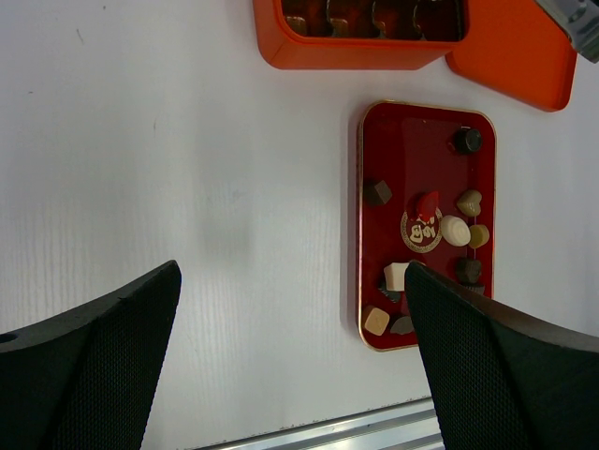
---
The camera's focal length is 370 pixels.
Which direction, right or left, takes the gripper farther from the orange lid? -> left
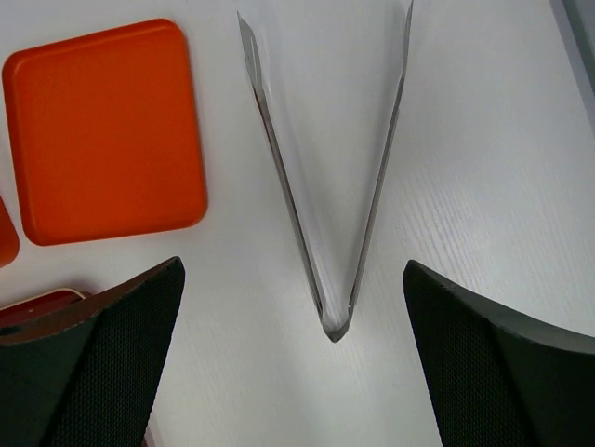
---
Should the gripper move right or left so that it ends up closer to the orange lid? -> left
